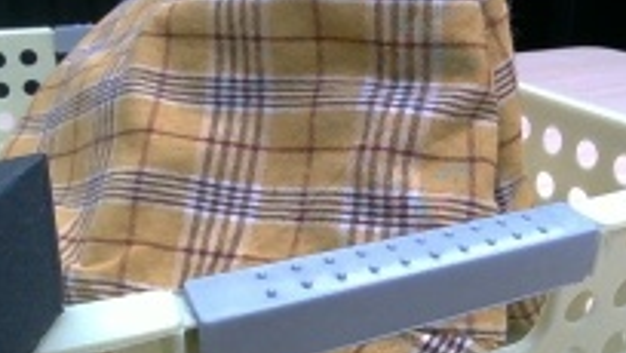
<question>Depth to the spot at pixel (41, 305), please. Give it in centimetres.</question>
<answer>roughly 8.5 centimetres</answer>
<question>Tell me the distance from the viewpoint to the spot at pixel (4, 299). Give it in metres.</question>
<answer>roughly 0.075 metres</answer>
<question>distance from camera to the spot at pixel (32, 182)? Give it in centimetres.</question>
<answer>roughly 8.0 centimetres</answer>
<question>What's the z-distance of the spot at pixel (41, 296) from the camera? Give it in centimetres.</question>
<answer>roughly 8.4 centimetres</answer>
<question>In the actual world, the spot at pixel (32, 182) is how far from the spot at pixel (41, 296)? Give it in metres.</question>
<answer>roughly 0.015 metres</answer>
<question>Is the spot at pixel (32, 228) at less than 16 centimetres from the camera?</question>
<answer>yep</answer>
